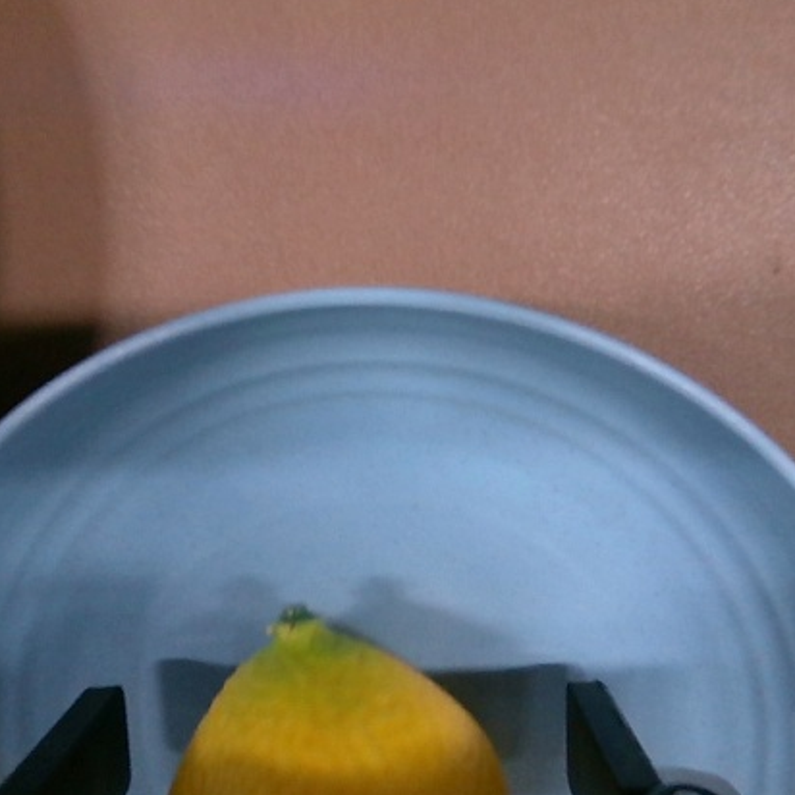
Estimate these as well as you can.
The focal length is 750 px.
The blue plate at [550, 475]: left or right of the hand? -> Looks like right.
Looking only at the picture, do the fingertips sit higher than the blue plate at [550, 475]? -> No.
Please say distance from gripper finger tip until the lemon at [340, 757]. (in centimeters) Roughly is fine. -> It's 5 cm.
